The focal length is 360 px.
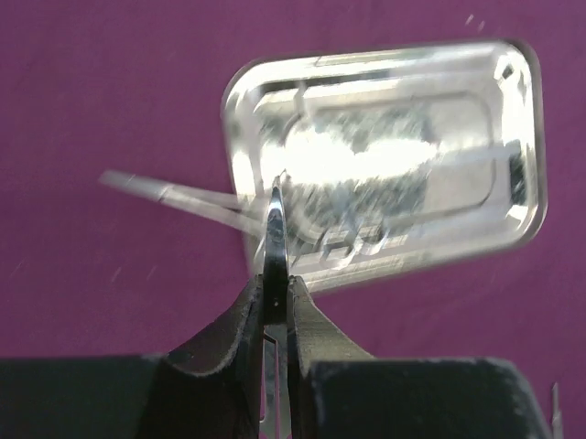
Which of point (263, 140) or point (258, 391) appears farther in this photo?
point (263, 140)

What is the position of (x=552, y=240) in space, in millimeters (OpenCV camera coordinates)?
(222, 16, 308)

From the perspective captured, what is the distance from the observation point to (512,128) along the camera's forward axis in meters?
0.288

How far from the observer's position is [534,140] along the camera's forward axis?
11.58 inches

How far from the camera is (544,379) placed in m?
0.319

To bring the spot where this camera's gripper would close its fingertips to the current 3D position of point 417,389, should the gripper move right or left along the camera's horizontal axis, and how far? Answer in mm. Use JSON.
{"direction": "right", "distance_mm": 19}

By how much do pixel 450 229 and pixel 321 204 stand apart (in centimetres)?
10.8

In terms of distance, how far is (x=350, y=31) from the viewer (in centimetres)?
25.7

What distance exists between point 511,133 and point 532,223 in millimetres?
80

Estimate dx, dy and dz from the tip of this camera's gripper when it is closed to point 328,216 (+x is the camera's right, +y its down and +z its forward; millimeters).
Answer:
(30, -29, 117)

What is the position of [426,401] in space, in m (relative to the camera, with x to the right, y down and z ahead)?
(0.011, 0.016, 0.031)

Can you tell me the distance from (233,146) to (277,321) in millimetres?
144

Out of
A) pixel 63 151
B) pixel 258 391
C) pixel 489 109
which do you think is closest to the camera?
pixel 258 391

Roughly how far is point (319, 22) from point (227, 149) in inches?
4.40

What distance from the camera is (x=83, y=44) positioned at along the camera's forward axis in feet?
0.739

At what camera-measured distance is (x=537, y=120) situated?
0.960 feet

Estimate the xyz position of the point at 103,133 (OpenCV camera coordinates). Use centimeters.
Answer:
(-12.8, -5.9, 23.3)

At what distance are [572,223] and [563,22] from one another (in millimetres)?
169

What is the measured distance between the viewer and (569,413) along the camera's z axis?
0.329 meters

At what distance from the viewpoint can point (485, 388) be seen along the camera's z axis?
0.104 ft

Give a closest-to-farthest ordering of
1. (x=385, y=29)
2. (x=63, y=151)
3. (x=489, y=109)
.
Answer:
(x=63, y=151) → (x=385, y=29) → (x=489, y=109)

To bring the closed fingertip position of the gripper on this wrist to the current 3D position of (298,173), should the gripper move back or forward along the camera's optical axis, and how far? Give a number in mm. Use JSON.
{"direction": "forward", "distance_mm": 110}

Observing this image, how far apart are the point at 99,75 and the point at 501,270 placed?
1.109 feet

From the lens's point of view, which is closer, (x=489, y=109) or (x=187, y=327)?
(x=187, y=327)

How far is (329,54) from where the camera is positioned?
0.255m

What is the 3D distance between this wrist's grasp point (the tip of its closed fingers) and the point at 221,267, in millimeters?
117

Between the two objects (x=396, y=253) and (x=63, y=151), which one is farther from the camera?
(x=396, y=253)
